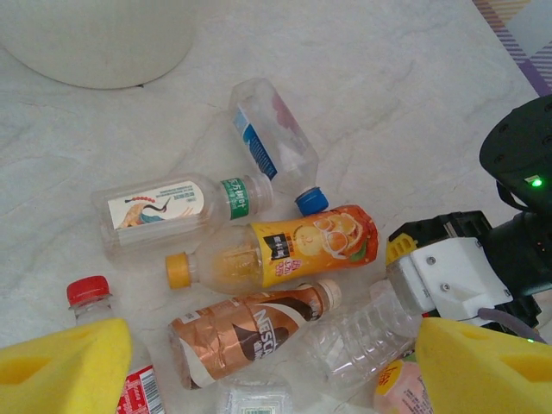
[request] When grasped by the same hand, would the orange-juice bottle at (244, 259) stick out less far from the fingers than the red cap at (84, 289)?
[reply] No.
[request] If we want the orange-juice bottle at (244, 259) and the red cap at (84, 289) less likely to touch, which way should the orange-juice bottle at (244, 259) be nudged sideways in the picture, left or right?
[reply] Right.
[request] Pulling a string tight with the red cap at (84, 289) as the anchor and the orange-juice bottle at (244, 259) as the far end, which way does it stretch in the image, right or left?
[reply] Right.
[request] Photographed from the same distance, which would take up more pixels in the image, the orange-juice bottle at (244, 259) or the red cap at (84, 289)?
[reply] The orange-juice bottle.
